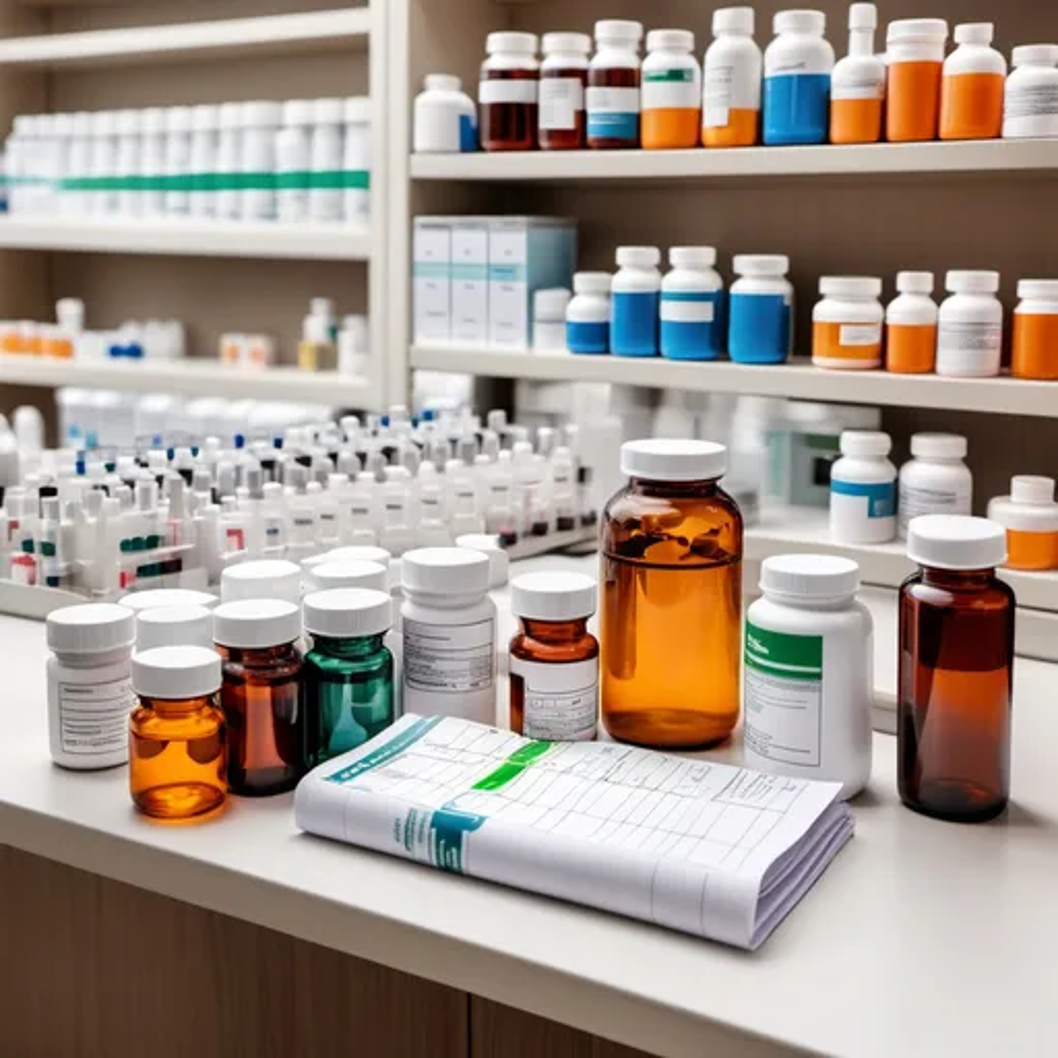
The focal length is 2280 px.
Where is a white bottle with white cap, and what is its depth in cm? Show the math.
Pixel: (808, 672)
Edges: (804, 554), (813, 778)
Apparent size = √((813 − 804)² + (778 − 554)²) = 224 px
Physical size ≈ 10.0 cm
Depth = focal length × physical size ÷ apparent size = 2280 × 10.0 ÷ 224 = 101.8 cm
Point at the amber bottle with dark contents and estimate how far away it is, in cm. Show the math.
Pixel: (672, 598)
Edges: (670, 747), (672, 441)
Apparent size = √((672 − 670)² + (747 − 441)²) = 306 px
Physical size ≈ 14.6 cm
Depth = focal length × physical size ÷ apparent size = 2280 × 14.6 ÷ 306 = 108.8 cm
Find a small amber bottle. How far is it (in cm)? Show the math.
Pixel: (955, 670)
Edges: (955, 515), (955, 821)
Apparent size = 821 − 515 = 306 px
Physical size ≈ 13.5 cm
Depth = focal length × physical size ÷ apparent size = 2280 × 13.5 ÷ 306 = 100.6 cm
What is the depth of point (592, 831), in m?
0.95
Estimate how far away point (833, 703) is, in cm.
102.2
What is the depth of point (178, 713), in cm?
101.2
